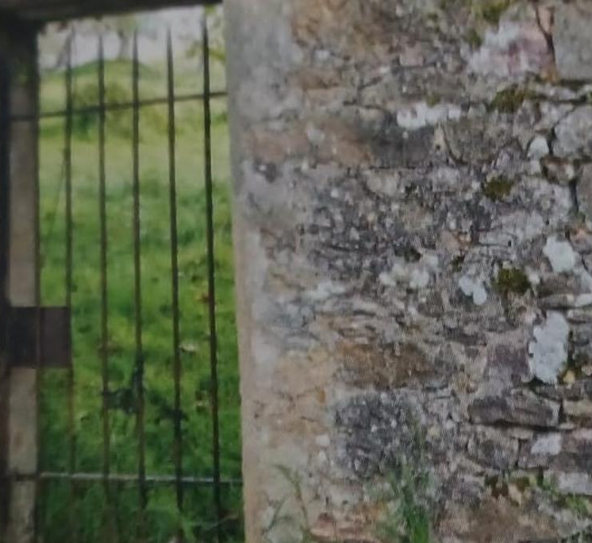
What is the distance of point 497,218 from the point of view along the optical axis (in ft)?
9.05

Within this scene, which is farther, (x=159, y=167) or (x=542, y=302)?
(x=159, y=167)

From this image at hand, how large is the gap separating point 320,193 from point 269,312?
0.39 meters

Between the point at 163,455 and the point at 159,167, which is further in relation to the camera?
the point at 159,167

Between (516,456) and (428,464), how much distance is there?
243mm

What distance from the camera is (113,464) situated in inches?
147

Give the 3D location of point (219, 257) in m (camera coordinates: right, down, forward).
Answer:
(-0.36, -0.06, 4.44)

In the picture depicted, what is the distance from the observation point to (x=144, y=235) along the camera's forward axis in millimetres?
4506

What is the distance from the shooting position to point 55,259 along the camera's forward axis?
4644 mm

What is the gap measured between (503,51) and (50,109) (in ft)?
5.69

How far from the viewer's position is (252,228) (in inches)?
113

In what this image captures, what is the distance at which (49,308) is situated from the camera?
333cm

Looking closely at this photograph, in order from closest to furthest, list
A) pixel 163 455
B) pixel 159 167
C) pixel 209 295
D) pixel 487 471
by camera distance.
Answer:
1. pixel 487 471
2. pixel 209 295
3. pixel 163 455
4. pixel 159 167

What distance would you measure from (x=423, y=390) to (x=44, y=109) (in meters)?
1.96

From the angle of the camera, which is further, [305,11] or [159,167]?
[159,167]

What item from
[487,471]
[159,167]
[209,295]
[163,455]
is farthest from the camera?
[159,167]

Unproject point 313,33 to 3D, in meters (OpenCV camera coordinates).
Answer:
(0.05, -0.71, 2.88)

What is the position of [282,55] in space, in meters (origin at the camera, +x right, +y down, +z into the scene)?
(-0.04, -0.65, 2.89)

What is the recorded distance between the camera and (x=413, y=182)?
2805 millimetres

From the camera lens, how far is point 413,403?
2.75 m

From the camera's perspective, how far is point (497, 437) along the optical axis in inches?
107

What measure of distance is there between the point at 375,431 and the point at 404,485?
0.57 ft

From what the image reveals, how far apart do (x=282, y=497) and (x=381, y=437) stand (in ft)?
1.15
